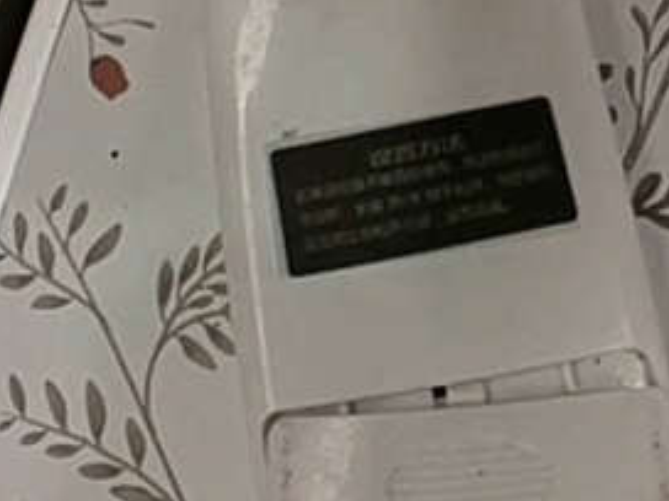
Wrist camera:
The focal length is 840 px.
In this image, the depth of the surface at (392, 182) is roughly 4 inches.
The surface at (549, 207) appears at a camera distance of 4 inches.
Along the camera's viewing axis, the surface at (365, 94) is 4 inches out.
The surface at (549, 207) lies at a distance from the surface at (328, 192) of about 1 inch.
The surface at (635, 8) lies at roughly 5 inches from the camera.
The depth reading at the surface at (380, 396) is 4 inches.
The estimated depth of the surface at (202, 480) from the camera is 5 inches.
